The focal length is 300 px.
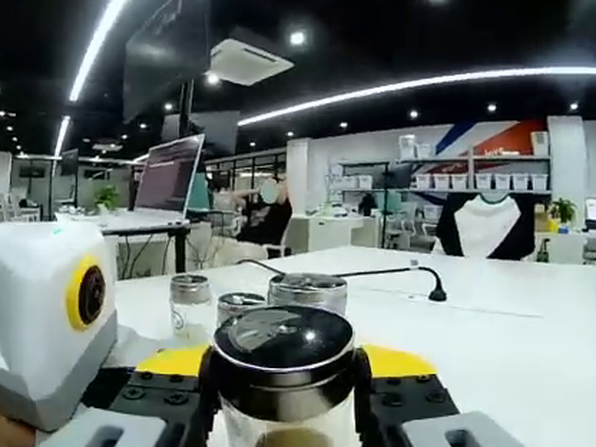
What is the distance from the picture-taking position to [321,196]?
5.934 m

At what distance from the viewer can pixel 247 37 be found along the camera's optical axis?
265.5cm

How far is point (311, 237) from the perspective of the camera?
145.73 inches

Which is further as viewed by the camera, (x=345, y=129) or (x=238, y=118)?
(x=345, y=129)

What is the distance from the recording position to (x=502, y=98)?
3979 millimetres

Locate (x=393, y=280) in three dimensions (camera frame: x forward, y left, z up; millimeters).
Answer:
(699, -230, -137)

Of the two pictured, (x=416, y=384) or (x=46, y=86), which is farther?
(x=46, y=86)

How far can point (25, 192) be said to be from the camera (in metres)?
3.823

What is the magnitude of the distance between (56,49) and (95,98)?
1.607m

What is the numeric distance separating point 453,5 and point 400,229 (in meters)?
3.531

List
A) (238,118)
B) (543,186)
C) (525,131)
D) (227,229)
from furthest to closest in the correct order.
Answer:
(525,131)
(543,186)
(227,229)
(238,118)

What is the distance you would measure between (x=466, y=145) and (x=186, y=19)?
5.268m

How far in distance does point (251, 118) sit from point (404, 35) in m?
3.145

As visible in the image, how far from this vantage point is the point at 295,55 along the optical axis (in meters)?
3.387

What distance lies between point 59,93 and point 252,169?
12.771 feet

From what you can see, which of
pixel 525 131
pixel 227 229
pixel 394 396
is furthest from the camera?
pixel 525 131

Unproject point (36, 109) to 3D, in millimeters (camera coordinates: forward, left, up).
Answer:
(3678, 4752, 2048)

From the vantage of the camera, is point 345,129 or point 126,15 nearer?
point 126,15

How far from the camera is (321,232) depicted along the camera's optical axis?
3.707 meters

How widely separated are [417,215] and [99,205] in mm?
4724

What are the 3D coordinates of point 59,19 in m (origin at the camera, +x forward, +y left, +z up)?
(1.819, 2.429, 2.088)

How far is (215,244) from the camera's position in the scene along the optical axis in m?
2.089

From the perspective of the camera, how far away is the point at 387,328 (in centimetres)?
41.0
